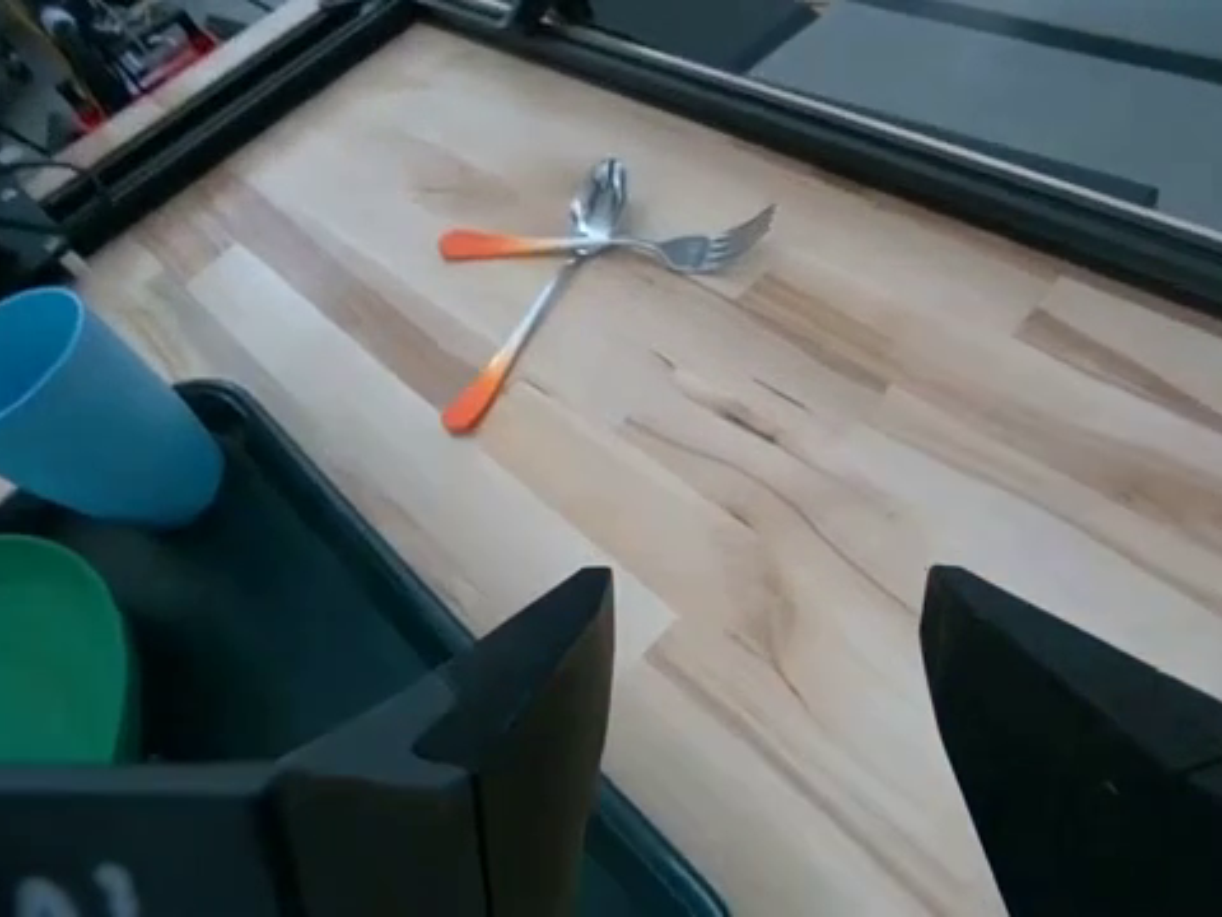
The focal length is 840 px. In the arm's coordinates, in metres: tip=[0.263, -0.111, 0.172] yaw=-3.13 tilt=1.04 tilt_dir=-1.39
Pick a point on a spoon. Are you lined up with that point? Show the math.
Spoon: pixel (535, 301)
Where the gripper would land, going straight down: (892, 890)
Error right in the picture: about -0.140 m
Error up in the picture: about 0.279 m
Picture right, in the arm's axes = (cos(yaw), sin(yaw)) = (cos(-3.13), sin(-3.13)) = (-1.000, -0.012)
Picture up, in the arm's axes = (-sin(yaw), cos(yaw)) = (0.012, -1.000)
Move = error right * picture right + error up * picture up = -0.140 * (-1.000, -0.012) + 0.279 * (0.012, -1.000) = (0.143, -0.277) m
Target = tip + move = (0.263, -0.111) + (0.143, -0.277) = (0.406, -0.388) m
Distance to move = sqrt(0.143^2 + (-0.277)^2) = 0.312 m
Lined up (within 0.02 m)? 0.312 >= 0.02, so no
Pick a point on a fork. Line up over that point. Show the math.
Fork: pixel (683, 250)
Where the gripper would land, going straight down: (892, 890)
Error right in the picture: about -0.062 m
Error up in the picture: about 0.295 m
Picture right, in the arm's axes = (cos(yaw), sin(yaw)) = (cos(-3.13), sin(-3.13)) = (-1.000, -0.012)
Picture up, in the arm's axes = (-sin(yaw), cos(yaw)) = (0.012, -1.000)
Move = error right * picture right + error up * picture up = -0.062 * (-1.000, -0.012) + 0.295 * (0.012, -1.000) = (0.066, -0.294) m
Target = tip + move = (0.263, -0.111) + (0.066, -0.294) = (0.329, -0.405) m
Distance to move = sqrt(0.066^2 + (-0.294)^2) = 0.301 m
Lined up to begin with (within 0.02 m)? 0.301 >= 0.02, so no
